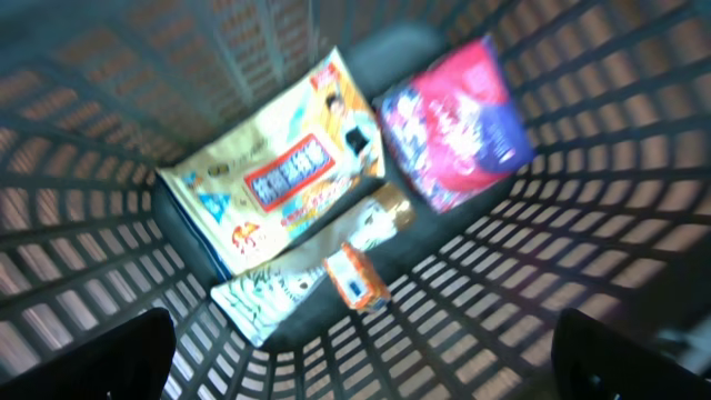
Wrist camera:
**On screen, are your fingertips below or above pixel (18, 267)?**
Below

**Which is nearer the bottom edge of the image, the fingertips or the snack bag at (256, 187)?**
The fingertips

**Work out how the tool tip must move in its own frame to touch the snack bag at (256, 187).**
9.7 centimetres left, then 6.9 centimetres down, then 24.7 centimetres forward

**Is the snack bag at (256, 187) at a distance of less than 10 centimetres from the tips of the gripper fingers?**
No

